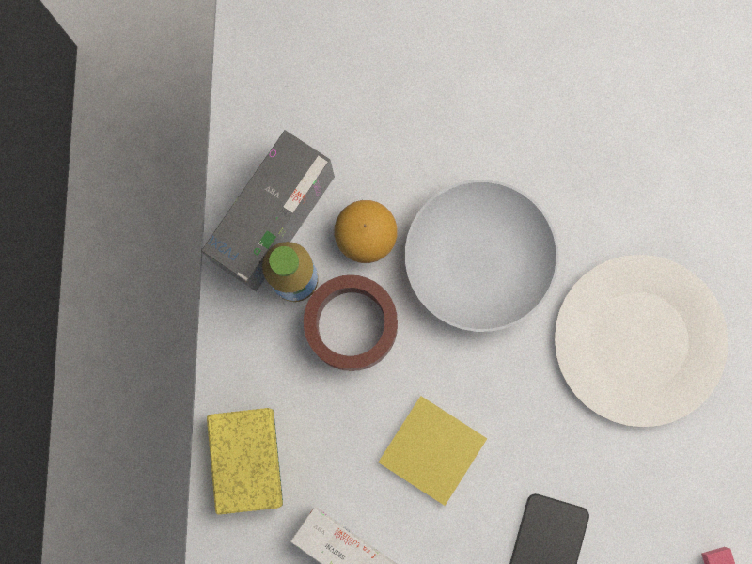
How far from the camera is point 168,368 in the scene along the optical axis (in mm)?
2184

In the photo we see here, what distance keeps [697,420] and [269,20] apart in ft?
2.22

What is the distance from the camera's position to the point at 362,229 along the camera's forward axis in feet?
4.69

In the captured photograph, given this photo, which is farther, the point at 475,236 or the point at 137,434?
the point at 137,434

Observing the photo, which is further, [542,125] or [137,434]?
[137,434]

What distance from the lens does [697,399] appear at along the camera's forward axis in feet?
4.76

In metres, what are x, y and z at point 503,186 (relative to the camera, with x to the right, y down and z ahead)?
(0.143, -0.107, 1.457)

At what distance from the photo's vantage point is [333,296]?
147.2 centimetres

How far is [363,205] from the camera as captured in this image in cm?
144.3

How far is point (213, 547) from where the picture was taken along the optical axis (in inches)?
57.23

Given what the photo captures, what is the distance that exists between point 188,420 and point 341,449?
0.76m

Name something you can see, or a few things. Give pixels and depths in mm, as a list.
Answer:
- plate (641, 340): 1471 mm
- tile (432, 450): 1454 mm

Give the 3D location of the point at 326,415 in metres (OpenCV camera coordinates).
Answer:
(-0.056, 0.152, 1.470)

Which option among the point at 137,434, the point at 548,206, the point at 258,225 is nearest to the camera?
the point at 258,225

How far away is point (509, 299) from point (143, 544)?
0.96 m

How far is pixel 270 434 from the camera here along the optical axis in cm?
143.1

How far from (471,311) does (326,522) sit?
284 mm

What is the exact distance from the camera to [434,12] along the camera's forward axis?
152.8cm
